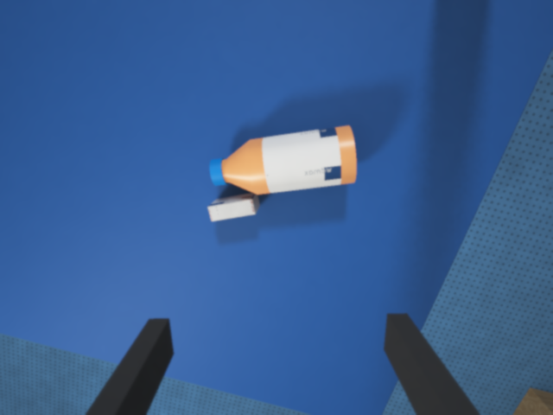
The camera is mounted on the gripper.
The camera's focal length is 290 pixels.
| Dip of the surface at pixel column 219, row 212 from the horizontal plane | 0° |
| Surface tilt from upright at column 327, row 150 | 71° |
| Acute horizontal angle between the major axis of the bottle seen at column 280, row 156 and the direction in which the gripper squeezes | 7° |
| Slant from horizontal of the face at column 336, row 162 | 4° |
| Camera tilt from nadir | 16° |
